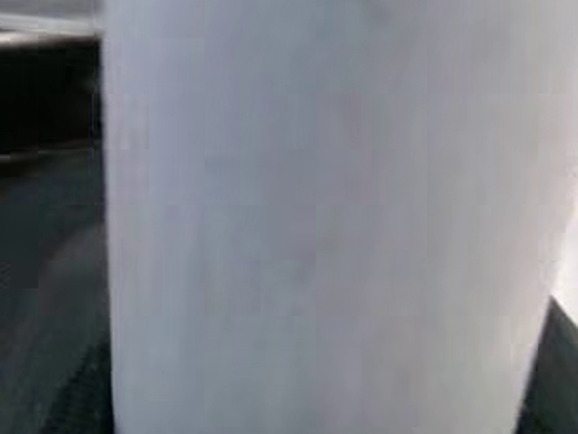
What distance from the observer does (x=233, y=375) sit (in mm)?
54

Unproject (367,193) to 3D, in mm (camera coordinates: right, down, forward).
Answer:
(6, -2, 52)

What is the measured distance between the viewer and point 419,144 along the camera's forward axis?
0.171 feet

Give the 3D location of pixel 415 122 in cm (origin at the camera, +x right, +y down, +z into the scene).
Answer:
(0.9, -0.7, 5.2)

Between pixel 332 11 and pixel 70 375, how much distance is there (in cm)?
3.9

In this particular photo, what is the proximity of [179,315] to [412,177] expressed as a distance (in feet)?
0.066

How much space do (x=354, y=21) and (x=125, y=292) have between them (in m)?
0.027

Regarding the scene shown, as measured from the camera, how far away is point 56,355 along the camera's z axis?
0.064 meters

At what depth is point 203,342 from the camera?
53 mm

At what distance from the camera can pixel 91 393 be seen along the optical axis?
62 millimetres

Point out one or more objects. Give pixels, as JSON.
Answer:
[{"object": "leg", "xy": [334, 160]}]

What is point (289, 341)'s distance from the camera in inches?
2.08

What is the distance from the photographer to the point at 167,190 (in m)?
0.052

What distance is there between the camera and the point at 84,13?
1.752 ft
